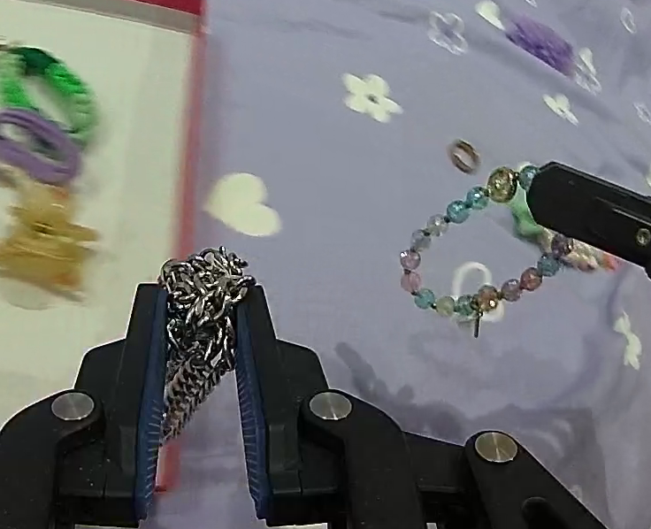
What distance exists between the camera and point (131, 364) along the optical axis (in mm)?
92

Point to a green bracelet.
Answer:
[45,86]

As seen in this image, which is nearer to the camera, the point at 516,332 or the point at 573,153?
the point at 516,332

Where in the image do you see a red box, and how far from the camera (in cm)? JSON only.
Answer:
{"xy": [196, 76], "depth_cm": 27.3}

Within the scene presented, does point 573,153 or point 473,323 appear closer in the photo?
point 473,323

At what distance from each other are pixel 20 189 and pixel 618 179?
496 millimetres

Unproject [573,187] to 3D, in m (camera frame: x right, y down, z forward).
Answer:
(0.077, -0.020, 0.155)

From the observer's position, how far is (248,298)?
0.384 ft

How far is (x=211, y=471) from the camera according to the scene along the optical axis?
0.191 meters

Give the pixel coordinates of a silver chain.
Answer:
(201, 316)

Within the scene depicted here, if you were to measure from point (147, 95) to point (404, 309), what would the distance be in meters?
0.180

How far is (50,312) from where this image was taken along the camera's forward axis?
0.645 ft

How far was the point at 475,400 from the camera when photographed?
0.843 ft

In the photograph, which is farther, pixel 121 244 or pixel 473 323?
pixel 473 323

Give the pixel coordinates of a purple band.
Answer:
(34,148)

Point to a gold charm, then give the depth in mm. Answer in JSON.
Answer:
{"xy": [41, 258], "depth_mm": 190}

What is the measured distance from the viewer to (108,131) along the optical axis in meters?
0.255

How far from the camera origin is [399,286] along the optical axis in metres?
0.283

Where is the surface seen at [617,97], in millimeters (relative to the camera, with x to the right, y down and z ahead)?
(442, -214, 695)

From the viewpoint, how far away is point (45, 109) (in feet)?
0.799

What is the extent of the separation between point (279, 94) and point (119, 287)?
16.8 centimetres

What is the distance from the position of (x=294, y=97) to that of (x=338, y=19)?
10.6 centimetres
